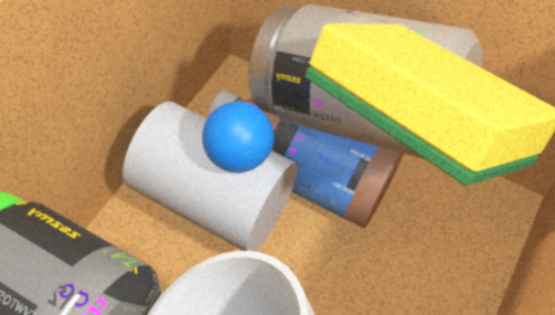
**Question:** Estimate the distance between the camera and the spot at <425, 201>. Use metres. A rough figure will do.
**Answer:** 0.50 metres

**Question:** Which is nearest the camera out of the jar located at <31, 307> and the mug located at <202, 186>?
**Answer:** the jar

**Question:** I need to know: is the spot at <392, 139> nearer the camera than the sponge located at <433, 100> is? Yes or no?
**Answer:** no

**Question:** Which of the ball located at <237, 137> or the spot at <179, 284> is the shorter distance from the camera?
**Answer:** the spot at <179, 284>

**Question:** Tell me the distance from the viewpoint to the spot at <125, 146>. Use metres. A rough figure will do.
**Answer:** 0.46 metres

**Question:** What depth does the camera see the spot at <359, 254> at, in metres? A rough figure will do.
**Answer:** 0.47 metres

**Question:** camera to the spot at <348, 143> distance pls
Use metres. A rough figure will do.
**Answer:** 0.44 metres

